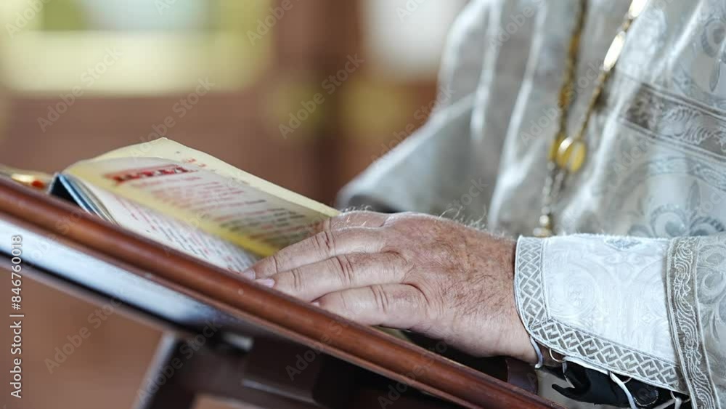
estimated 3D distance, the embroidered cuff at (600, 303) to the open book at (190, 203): 30.2 centimeters.
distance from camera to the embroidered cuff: 94.5 centimeters.
